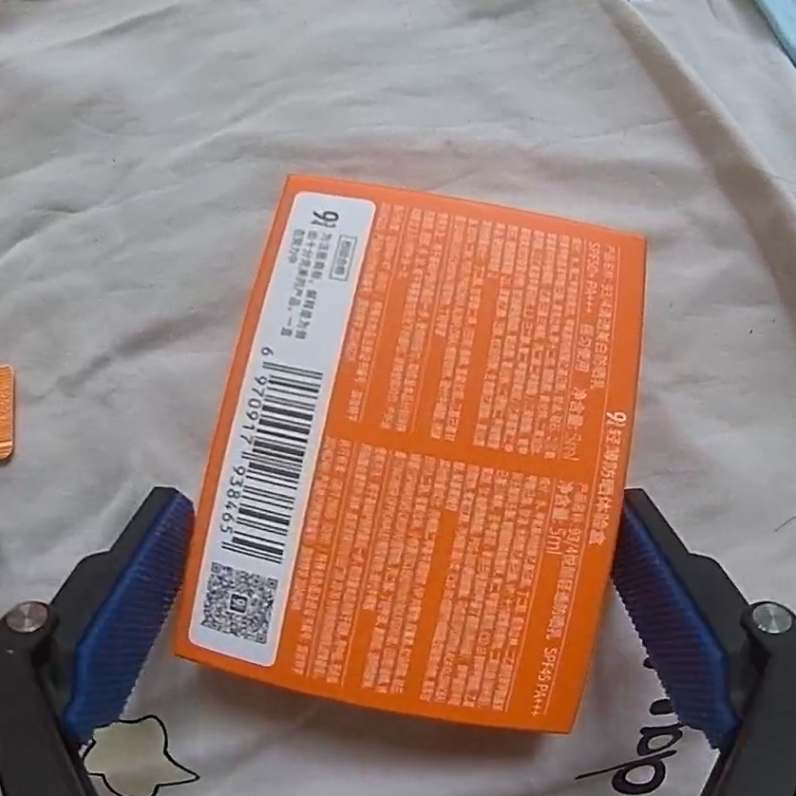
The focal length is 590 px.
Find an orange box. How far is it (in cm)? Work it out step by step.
Position in the image: (414, 481)
Endpoints: (219, 415), (621, 491)
Size in pixels = sqrt((621 - 219)^2 + (491 - 415)^2) = 409 px
Real size: about 7.3 cm
Depth = focal length * real size / size in pixels = 590 * 7.3 / 409 = 10.5 cm
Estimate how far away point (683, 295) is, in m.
0.128
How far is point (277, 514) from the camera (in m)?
0.097
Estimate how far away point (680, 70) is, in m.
0.132
